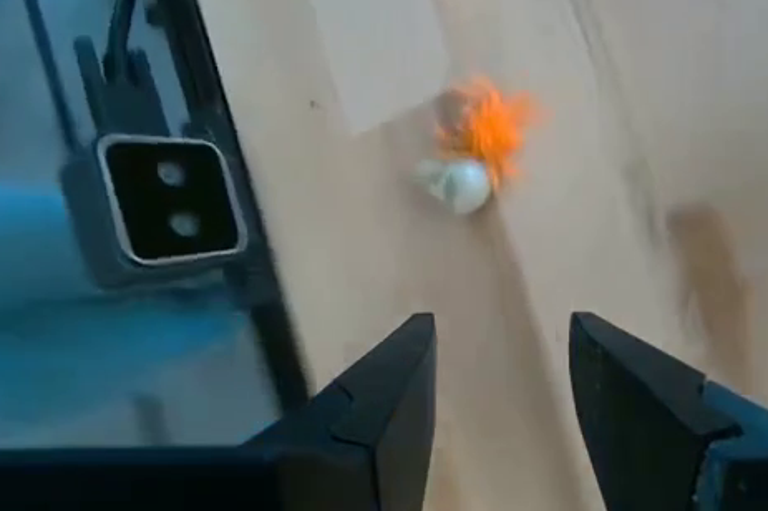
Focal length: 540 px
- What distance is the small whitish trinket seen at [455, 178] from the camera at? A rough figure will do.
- Roughly 0.16 metres
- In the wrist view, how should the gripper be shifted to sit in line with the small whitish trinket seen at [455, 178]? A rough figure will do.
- Left by 0.01 metres / up by 0.02 metres
